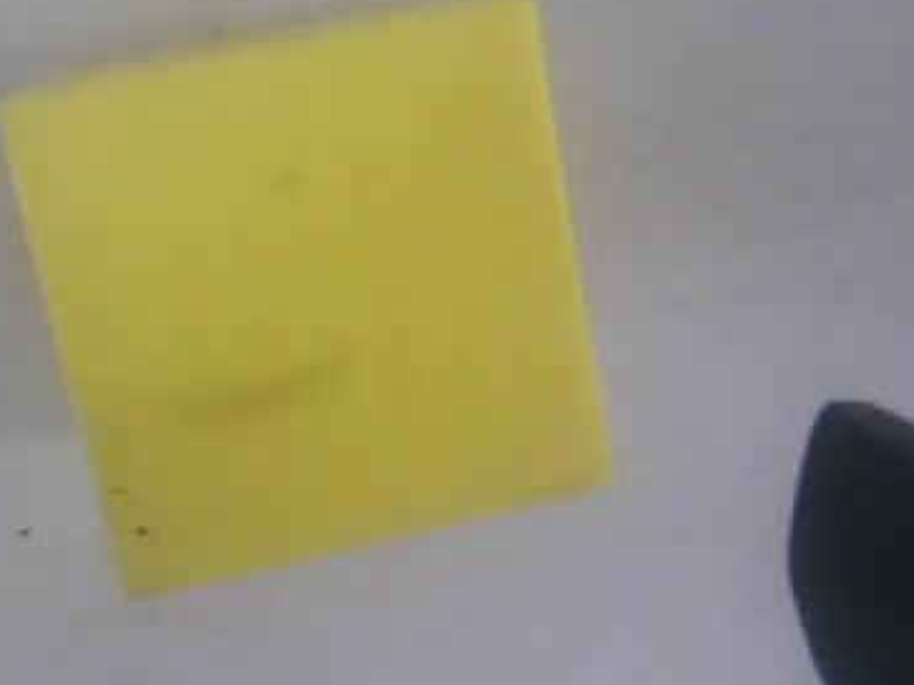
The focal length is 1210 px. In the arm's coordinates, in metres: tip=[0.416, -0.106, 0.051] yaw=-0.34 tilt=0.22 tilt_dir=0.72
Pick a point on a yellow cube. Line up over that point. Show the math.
Yellow cube: at (305, 250)
Spot straight below the gripper: (293, 502)
Error right in the image ≈ 0.000 m
Error up in the image ≈ 0.029 m
Image right, in the arm's axes = (cos(yaw), sin(yaw)) = (cos(-0.34), sin(-0.34)) = (0.943, -0.333)
Image up, in the arm's axes = (-sin(yaw), cos(yaw)) = (0.333, 0.943)
Move = error right * image right + error up * image up = 0.000 * (0.943, -0.333) + 0.029 * (0.333, 0.943) = (0.010, 0.027) m
Goal = tip + move = (0.416, -0.106) + (0.010, 0.027) = (0.426, -0.079) m
Length of the move = sqrt(0.010^2 + 0.027^2) = 0.029 m
Already lined up (within 0.02 m)? 0.029 >= 0.02, so no
